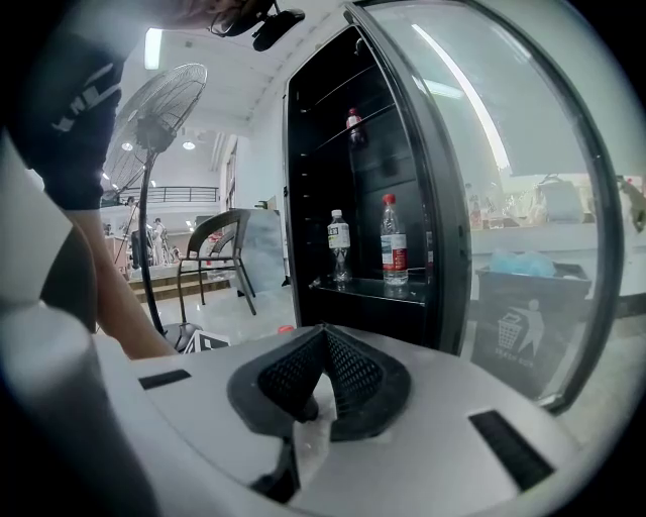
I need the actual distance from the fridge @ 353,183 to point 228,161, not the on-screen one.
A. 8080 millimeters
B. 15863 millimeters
A
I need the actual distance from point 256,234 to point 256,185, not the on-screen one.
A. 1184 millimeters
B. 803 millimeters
A
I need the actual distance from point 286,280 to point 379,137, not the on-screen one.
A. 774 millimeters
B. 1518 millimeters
B
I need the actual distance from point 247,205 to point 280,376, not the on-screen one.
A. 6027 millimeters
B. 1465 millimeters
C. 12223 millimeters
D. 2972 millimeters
D
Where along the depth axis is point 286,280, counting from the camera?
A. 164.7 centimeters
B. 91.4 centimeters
A
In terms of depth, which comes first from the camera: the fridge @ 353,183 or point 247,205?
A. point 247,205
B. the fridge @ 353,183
B
